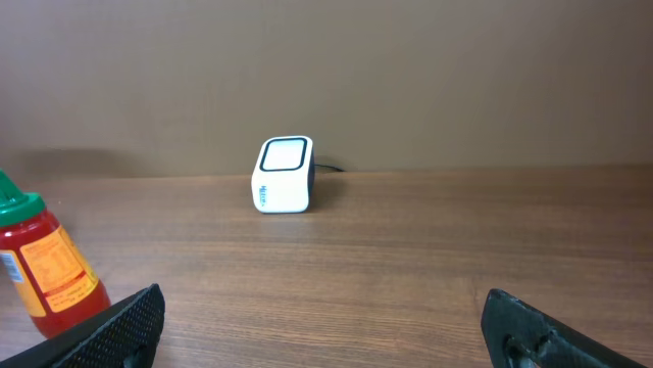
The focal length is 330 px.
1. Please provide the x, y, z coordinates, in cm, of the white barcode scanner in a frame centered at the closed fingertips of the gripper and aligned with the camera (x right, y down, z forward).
-6.1, -5.4, 42.1
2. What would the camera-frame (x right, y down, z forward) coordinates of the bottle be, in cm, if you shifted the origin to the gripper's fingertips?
-24.1, 6.1, 20.5
